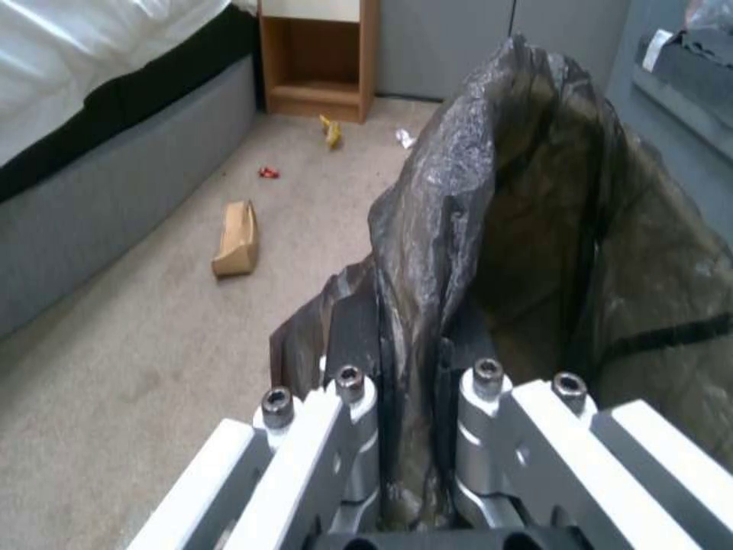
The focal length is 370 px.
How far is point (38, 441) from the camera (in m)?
0.554
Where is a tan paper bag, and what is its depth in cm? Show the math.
Position in the image: (237, 238)
Endpoints: (232, 276), (241, 201)
Apparent size = sqrt((241 - 232)^2 + (276 - 201)^2) = 76 px
Real size ≈ 17.7 cm
Distance = focal length * real size / apparent size = 370 * 17.7 / 76 = 86.2 cm
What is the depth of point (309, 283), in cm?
82.9
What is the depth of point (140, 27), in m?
0.778
